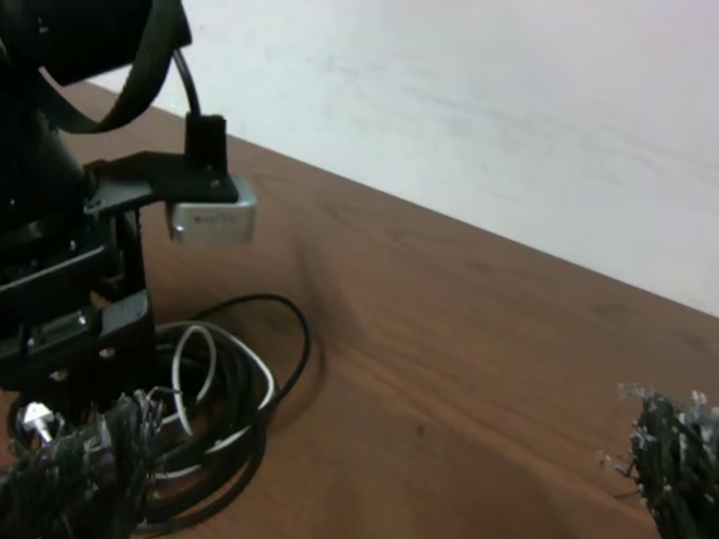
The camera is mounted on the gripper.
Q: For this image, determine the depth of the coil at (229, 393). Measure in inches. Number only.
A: 11.9
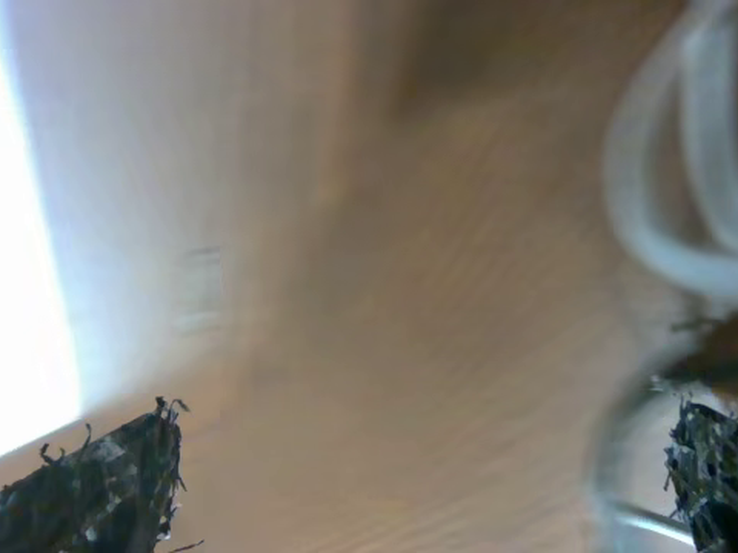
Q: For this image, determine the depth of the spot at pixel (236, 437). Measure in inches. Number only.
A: 13.0
